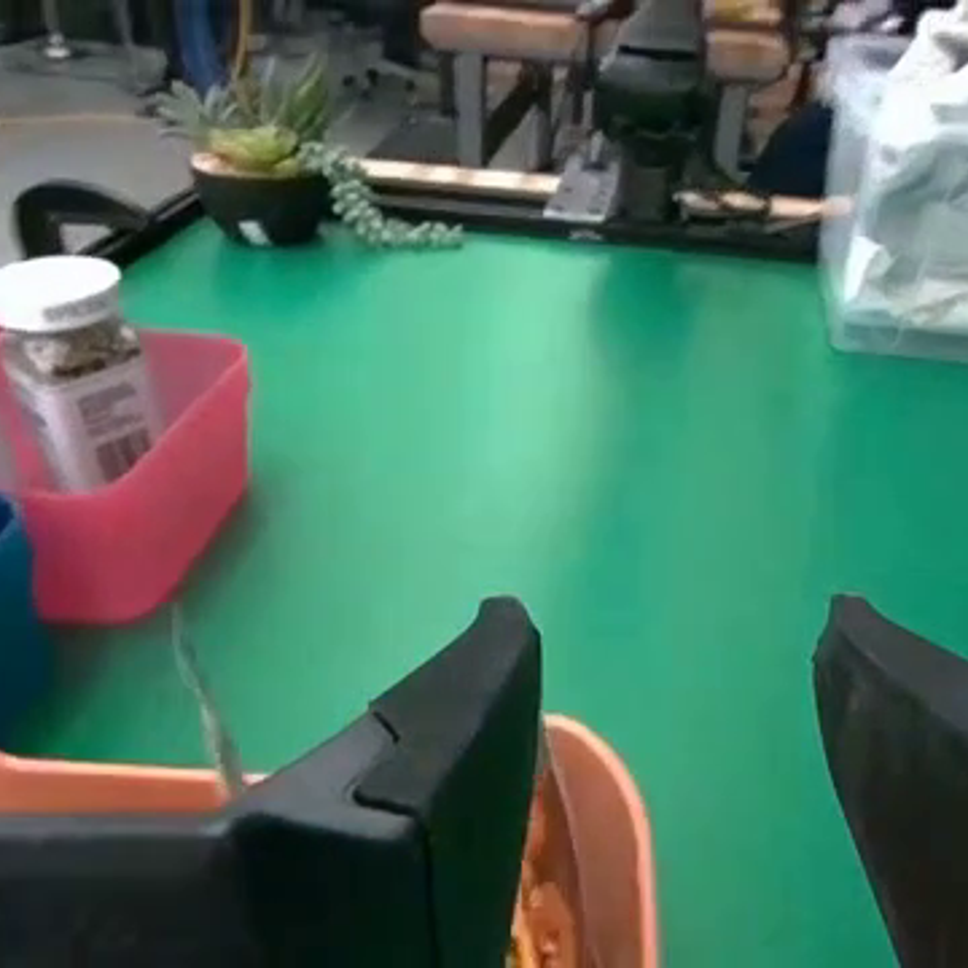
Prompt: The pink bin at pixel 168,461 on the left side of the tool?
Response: Yes

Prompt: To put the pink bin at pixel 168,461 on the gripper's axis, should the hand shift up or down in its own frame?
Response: Down

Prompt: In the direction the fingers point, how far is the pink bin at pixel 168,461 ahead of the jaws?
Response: 0.23 meters

